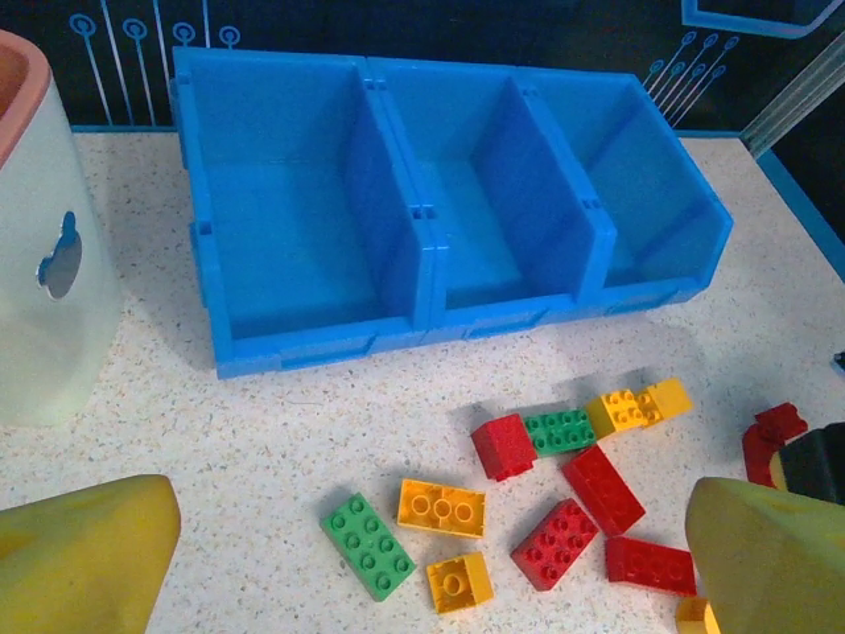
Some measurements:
Projected onto the approach axis, the distance from the fingertips to the cream utensil holder seen at column 40, row 264 comes to 16.4 centimeters.
The left/right gap between the gripper fingers and the cream utensil holder seen at column 40, row 264 measures 19.3 centimeters left.
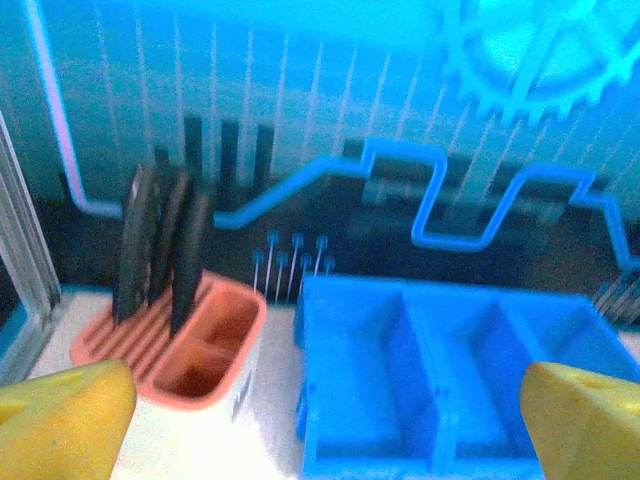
Projected onto the approach axis, the distance from the fingertips to the tray seen at column 447, row 454 comes to 20.0 centimeters.
The left/right gap between the gripper fingers and the tray seen at column 447, row 454 measures 13.2 centimeters right.
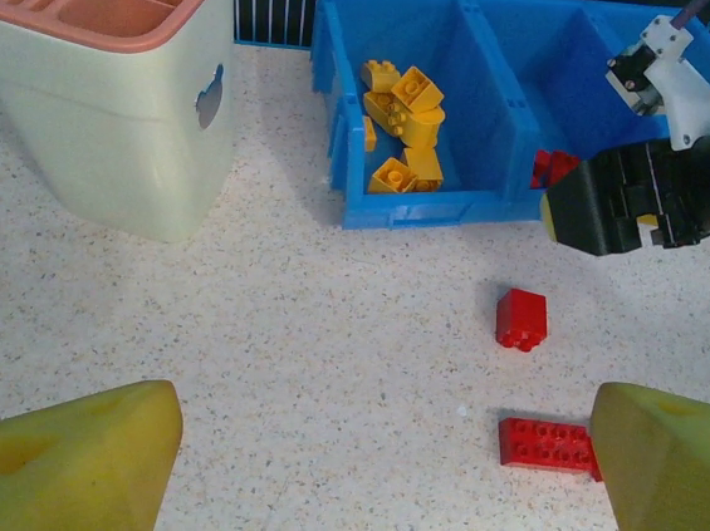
Projected onto the approach axis, the distance from the fingertips to the flat red brick seen at column 547, row 443 comes to 18.4 centimeters.
The left/right gap between the gripper fingers and the flat red brick seen at column 547, row 443 measures 12.2 centimeters right.
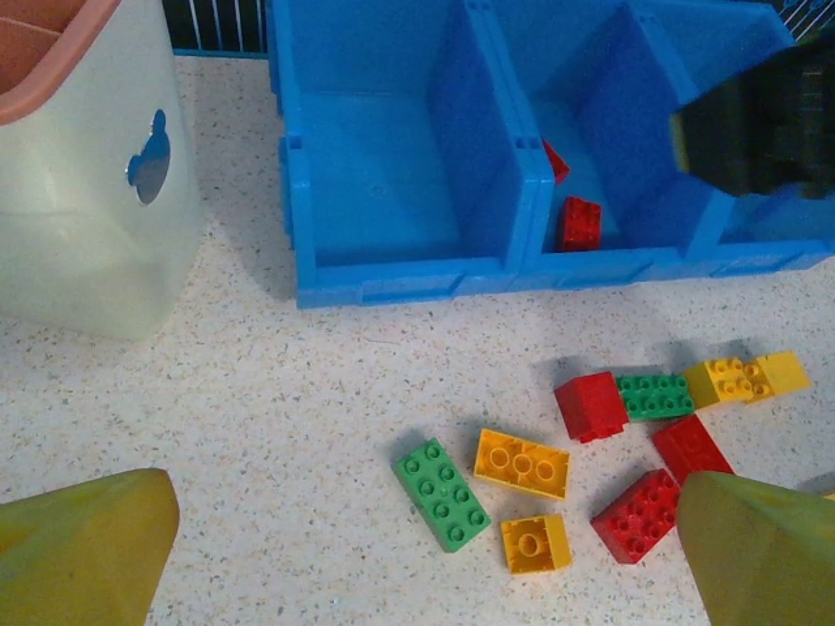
Projected onto the approach axis, the distance from the fingertips to the orange brick seen at column 522, row 464 comes to 19.0 centimeters.
The left/right gap between the gripper fingers and the green brick seen at column 442, row 493 measures 1.2 centimeters right.
